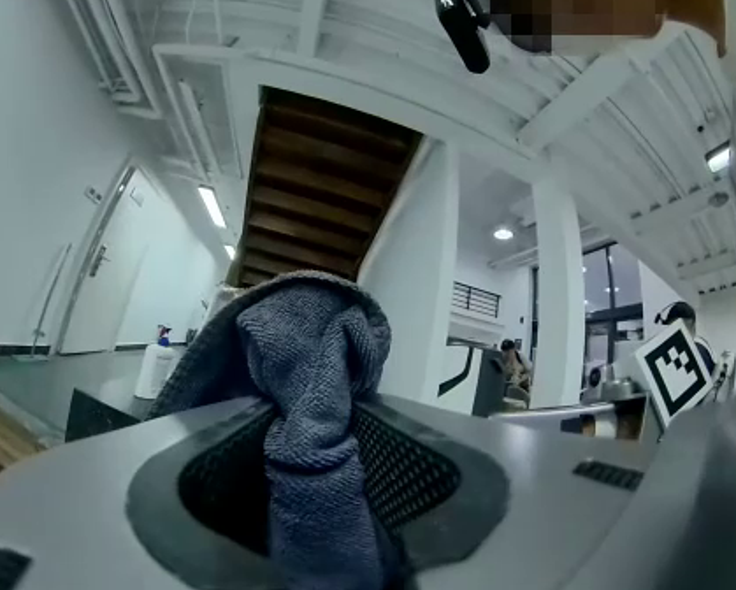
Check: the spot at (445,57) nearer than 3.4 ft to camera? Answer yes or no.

No

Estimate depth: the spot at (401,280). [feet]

Roughly 6.5 ft

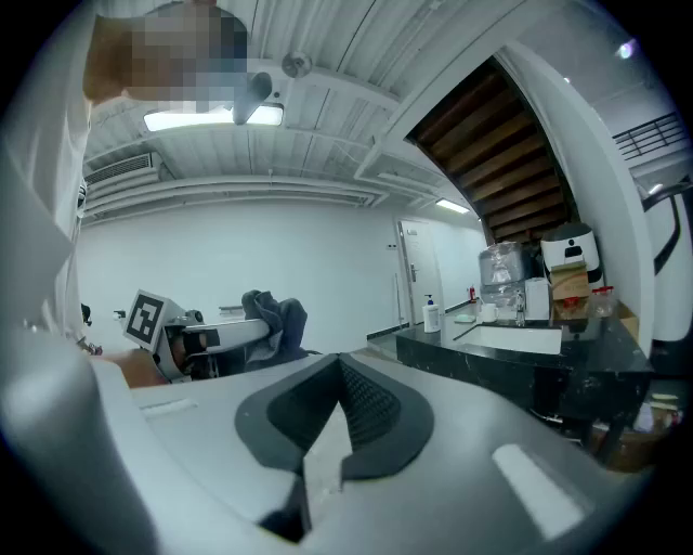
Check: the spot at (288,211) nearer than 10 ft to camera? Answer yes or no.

Yes

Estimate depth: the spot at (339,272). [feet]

Roughly 7.9 ft

